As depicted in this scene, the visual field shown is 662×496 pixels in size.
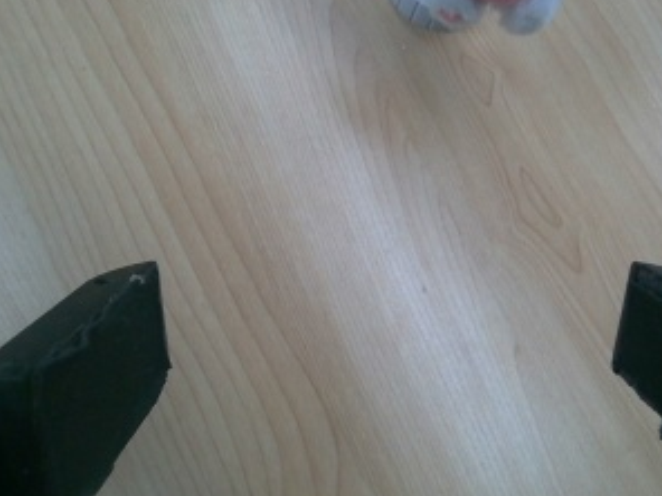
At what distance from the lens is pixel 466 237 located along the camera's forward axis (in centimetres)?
24.3

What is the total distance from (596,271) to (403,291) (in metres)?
0.103

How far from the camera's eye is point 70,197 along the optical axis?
23.0 centimetres

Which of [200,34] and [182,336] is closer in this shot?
[182,336]

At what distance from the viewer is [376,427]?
226 mm

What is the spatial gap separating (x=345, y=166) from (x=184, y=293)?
9.9 cm

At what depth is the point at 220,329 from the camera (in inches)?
8.93

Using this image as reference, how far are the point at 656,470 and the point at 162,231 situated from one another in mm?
269

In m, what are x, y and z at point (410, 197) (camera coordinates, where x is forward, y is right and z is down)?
(0.244, 0.040, -0.025)

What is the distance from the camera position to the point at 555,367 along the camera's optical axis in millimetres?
237

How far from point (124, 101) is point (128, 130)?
15 mm

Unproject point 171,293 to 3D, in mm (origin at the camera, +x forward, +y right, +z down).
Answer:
(227, -74, 21)

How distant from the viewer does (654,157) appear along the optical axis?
10.23 inches

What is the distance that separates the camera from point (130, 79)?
241mm

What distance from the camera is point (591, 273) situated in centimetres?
24.6

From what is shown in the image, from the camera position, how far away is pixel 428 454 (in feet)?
0.742

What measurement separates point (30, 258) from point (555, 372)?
0.256 meters

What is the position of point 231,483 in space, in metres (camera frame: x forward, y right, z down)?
(0.217, -0.044, 0.106)

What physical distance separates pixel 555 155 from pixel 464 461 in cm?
16.3
